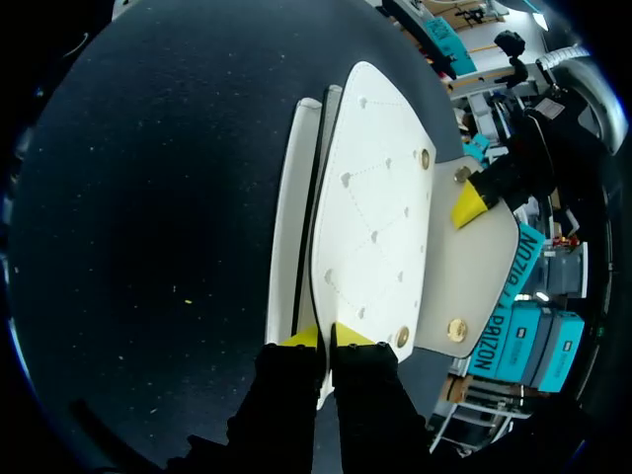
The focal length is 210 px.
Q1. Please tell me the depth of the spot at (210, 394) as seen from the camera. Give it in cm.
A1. Around 9.1 cm

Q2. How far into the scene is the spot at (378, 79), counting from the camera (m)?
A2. Around 0.105 m

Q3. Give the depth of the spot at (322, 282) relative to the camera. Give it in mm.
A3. Around 99 mm

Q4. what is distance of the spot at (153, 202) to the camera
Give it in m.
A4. Around 0.078 m

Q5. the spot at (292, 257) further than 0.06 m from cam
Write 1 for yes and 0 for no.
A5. 1

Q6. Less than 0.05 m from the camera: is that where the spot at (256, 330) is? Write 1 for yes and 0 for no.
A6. 0

